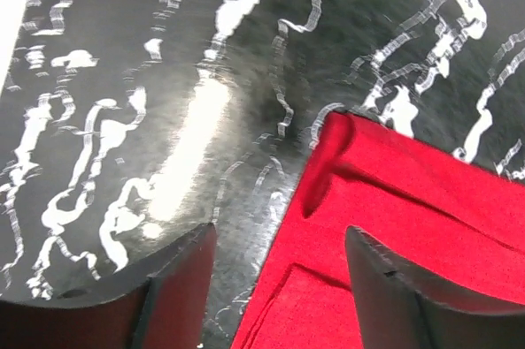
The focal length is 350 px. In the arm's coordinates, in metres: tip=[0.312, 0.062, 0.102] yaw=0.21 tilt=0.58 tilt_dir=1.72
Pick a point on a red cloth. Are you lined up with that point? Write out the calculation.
Red cloth: at (482, 231)
Spot straight below the gripper: (276, 180)
Offset right in the picture ≈ 0.152 m
Offset up in the picture ≈ -0.036 m
Picture right, in the arm's axes = (cos(yaw), sin(yaw)) = (cos(0.21), sin(0.21)) = (0.978, 0.208)
Picture up, in the arm's axes = (-sin(yaw), cos(yaw)) = (-0.208, 0.978)
Move = offset right × picture right + offset up × picture up = 0.152 × (0.978, 0.208) + (-0.036) × (-0.208, 0.978) = (0.156, -0.004) m
Target = tip + move = (0.312, 0.062) + (0.156, -0.004) = (0.468, 0.058) m
Distance to move = √(0.156² + (-0.004)²) = 0.156 m
Lined up (within 0.02 m)? 0.156 ≥ 0.02, so no
